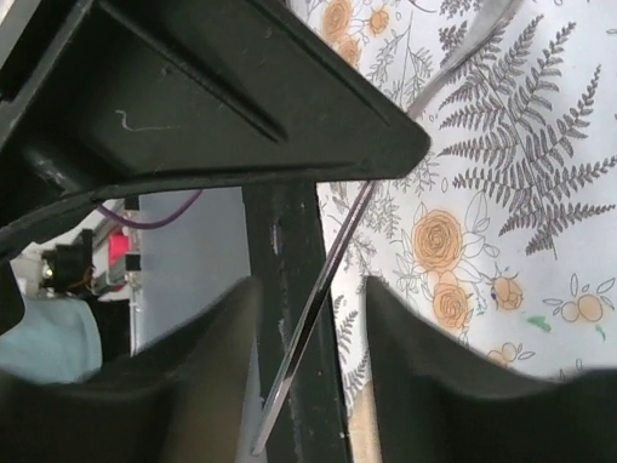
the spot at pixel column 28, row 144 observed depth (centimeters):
11
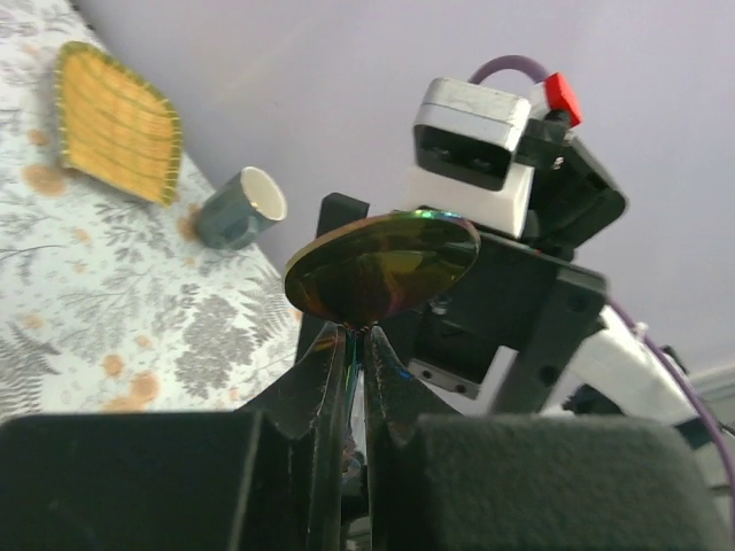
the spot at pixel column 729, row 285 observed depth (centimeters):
64
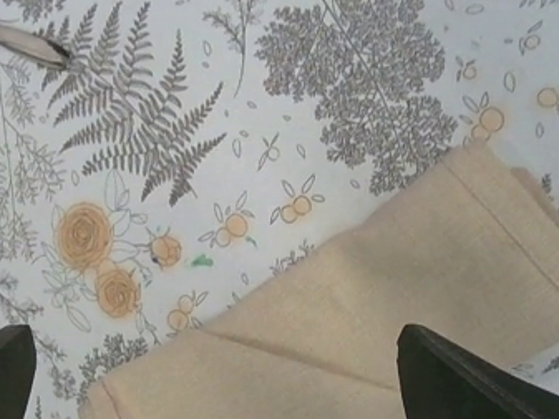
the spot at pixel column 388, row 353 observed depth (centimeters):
29
